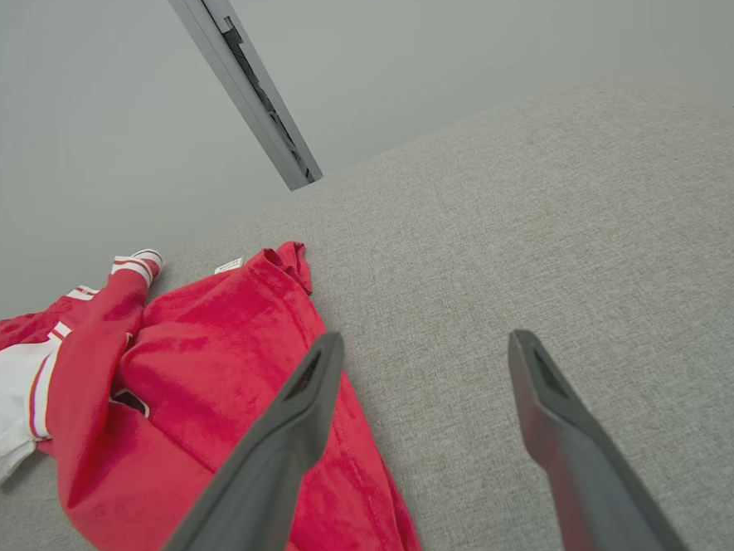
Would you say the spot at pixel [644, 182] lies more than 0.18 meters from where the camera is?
Yes.
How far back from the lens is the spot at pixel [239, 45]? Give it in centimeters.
Estimated at 62.7 centimeters.
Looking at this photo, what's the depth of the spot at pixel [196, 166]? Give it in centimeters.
Looks like 71.3 centimeters.
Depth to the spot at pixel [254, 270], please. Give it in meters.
Roughly 0.268 meters from the viewpoint.
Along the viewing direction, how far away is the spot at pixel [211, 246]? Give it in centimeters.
Approximately 42.1 centimeters.
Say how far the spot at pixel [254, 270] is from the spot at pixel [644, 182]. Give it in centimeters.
I'd say 25.8 centimeters.
